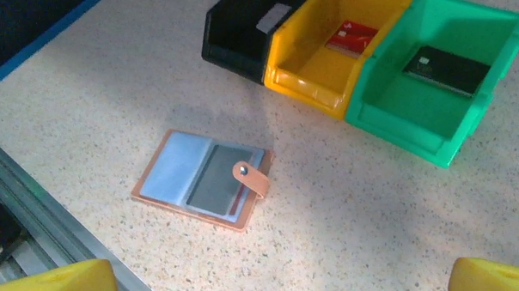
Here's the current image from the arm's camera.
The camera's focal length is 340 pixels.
**Question:** Report the distance the card holder at x=209, y=179 lies ahead of the fingertips along the gripper's heading.
a) 0.28 m
b) 0.46 m
c) 0.10 m
d) 0.17 m
**Answer:** a

**Question:** Report the distance the red card at x=352, y=38 lies ahead of the fingertips along the gripper's heading.
a) 0.09 m
b) 0.43 m
c) 0.15 m
d) 0.26 m
**Answer:** b

**Question:** Report the distance the black card at x=445, y=69 lies ahead of the fingertips along the gripper's heading.
a) 0.18 m
b) 0.35 m
**Answer:** b

**Question:** Is the gripper to the left of the black card at x=445, y=69 in the image?
a) Yes
b) No
**Answer:** a

**Question:** how far is the red card at x=352, y=38 off the gripper centerline, left or right?
a) right 0.11 m
b) left 0.11 m
**Answer:** a

**Question:** Is the gripper currently to the right of the card holder at x=209, y=179, so that it must move left?
a) Yes
b) No
**Answer:** a

